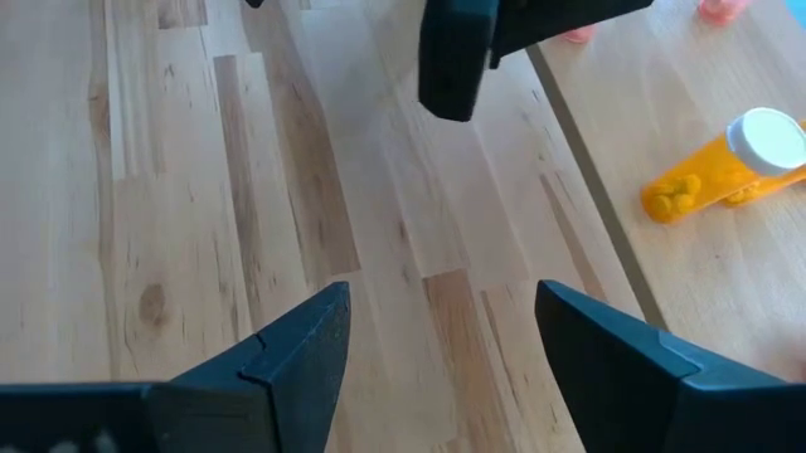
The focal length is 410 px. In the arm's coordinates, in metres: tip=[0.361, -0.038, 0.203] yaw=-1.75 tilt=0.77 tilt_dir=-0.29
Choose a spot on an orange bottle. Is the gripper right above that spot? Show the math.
Orange bottle: at (724, 164)
Going straight down, the gripper lands at: (392, 365)
Offset right in the picture ~ 0.119 m
Offset up in the picture ~ 0.063 m
Picture right, in the arm's axes = (cos(yaw), sin(yaw)) = (cos(-1.75), sin(-1.75)) = (-0.178, -0.984)
Picture up, in the arm's axes = (-sin(yaw), cos(yaw)) = (0.984, -0.178)
Move = offset right * picture right + offset up * picture up = 0.119 * (-0.178, -0.984) + 0.063 * (0.984, -0.178) = (0.041, -0.128) m
New position = tip + move = (0.361, -0.038) + (0.041, -0.128) = (0.402, -0.166) m
Length of the move = sqrt(0.041**2 + (-0.128)**2) = 0.134 m
Lined up (within 0.02 m)? 0.134 >= 0.02, so no
